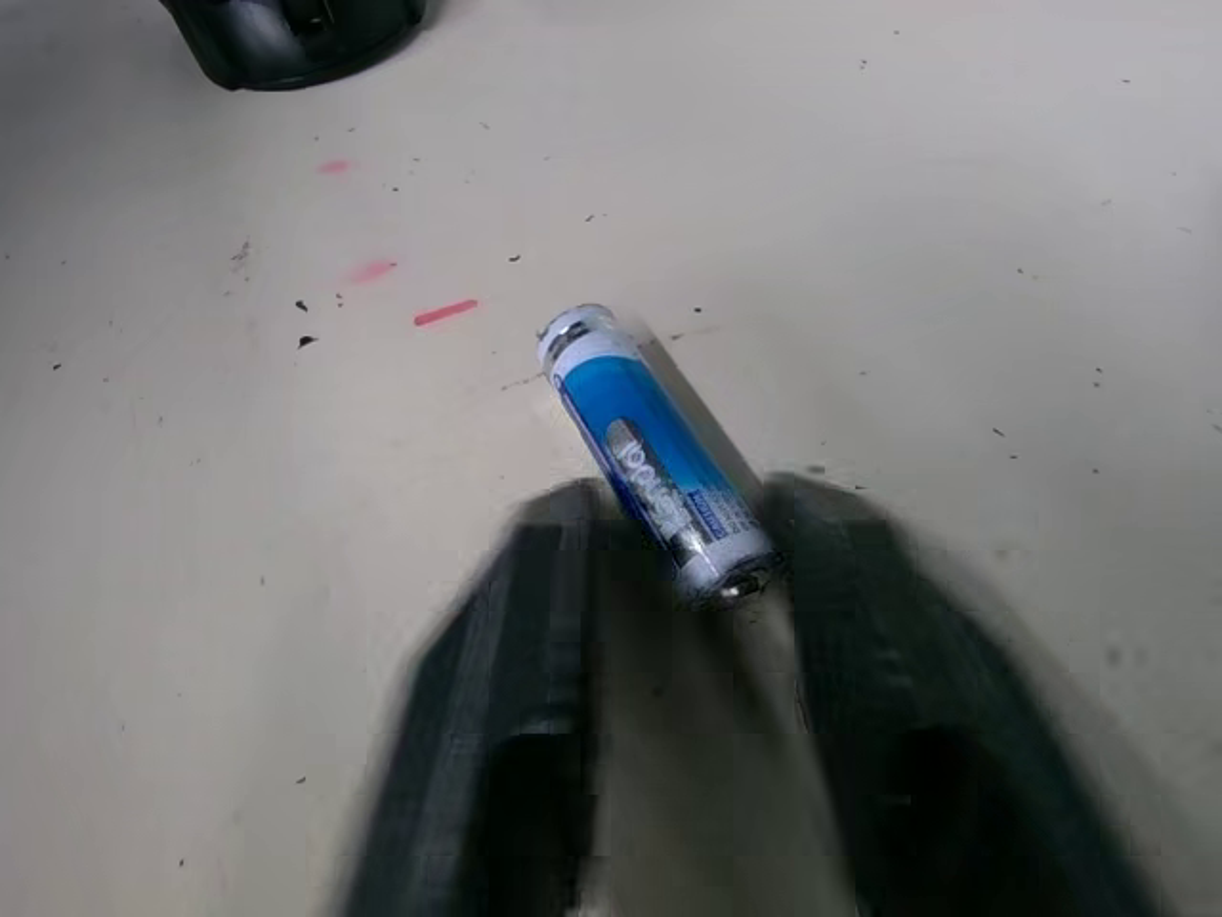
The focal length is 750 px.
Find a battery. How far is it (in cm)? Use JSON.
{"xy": [669, 482], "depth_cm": 9.2}
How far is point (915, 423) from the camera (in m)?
0.104
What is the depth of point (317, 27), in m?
0.171
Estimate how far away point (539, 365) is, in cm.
11.9
